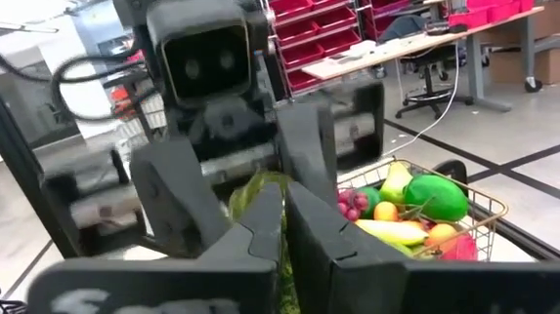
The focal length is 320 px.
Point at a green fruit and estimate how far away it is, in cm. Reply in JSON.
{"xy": [431, 192], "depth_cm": 45.7}
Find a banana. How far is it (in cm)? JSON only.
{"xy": [392, 231], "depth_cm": 41.9}
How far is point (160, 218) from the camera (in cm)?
15.5
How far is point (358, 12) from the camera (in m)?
4.246
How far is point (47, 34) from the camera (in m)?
4.800
